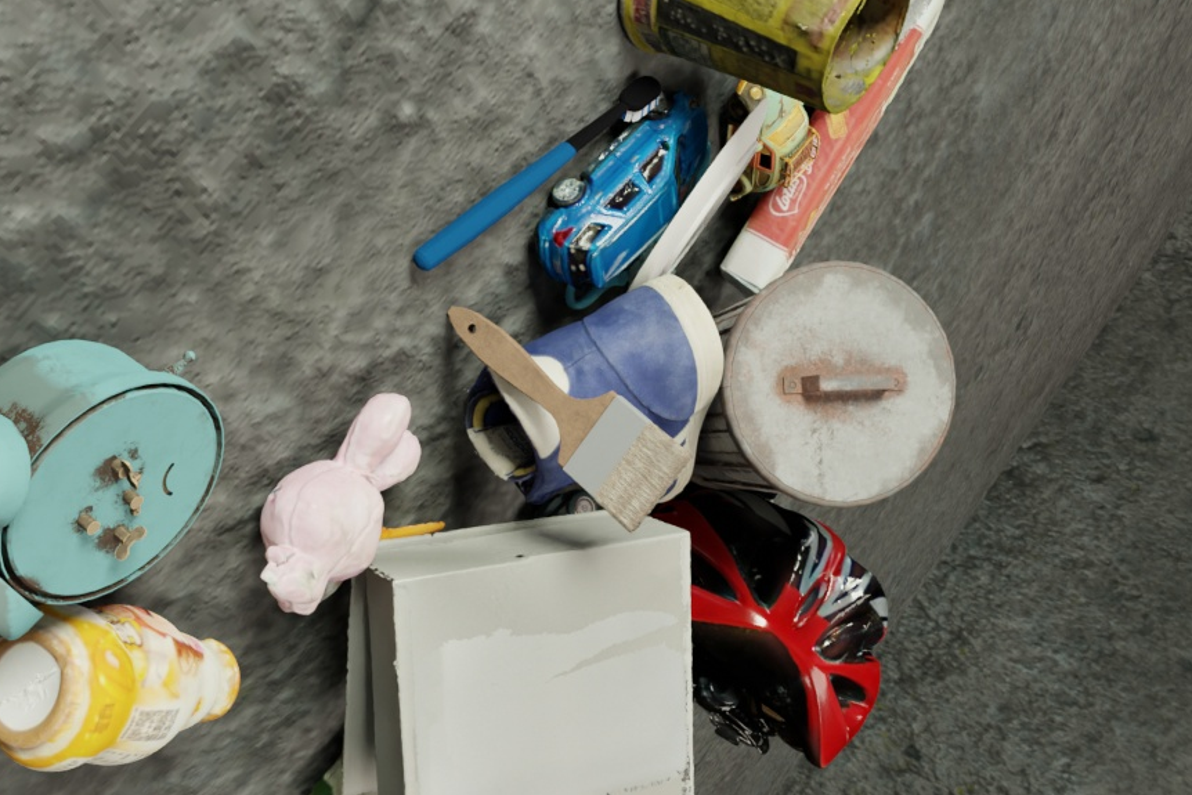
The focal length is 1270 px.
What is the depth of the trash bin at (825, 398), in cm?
75.4
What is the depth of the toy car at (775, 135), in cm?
75.6
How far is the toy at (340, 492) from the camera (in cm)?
58.6
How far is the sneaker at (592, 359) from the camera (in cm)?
71.4
